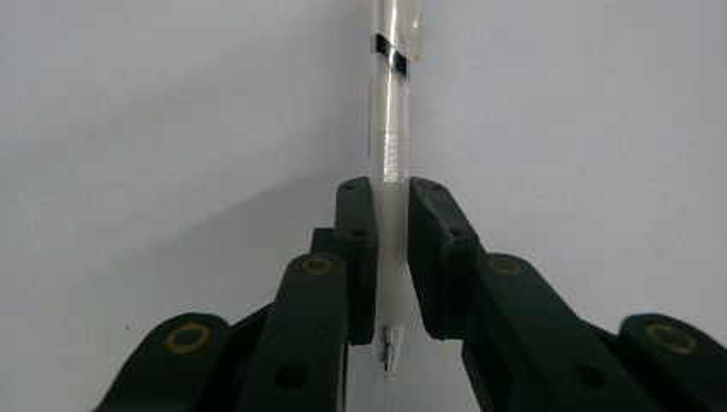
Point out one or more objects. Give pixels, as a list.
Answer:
- clear pen (391, 129)

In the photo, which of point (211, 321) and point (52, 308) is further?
point (52, 308)

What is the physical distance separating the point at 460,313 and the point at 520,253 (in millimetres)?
70

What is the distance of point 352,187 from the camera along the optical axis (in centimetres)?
10.8

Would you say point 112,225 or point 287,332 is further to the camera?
point 112,225

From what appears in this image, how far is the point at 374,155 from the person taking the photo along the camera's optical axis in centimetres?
10.5

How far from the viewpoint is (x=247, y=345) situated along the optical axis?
0.225 feet

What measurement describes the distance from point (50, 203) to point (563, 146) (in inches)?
7.42

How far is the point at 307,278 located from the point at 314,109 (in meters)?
0.08

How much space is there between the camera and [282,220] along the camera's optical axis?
0.440 ft

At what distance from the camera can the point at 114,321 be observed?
0.13 m

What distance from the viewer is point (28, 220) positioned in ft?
0.41

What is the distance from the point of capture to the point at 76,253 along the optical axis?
0.13 metres

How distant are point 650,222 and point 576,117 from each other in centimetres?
5.1

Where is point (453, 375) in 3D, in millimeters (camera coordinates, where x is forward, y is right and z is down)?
(138, 33, 63)

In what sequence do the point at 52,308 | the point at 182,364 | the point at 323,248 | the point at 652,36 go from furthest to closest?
the point at 652,36 → the point at 52,308 → the point at 323,248 → the point at 182,364

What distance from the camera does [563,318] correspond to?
62 mm

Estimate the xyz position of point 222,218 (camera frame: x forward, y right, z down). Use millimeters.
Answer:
(132, -50, 4)
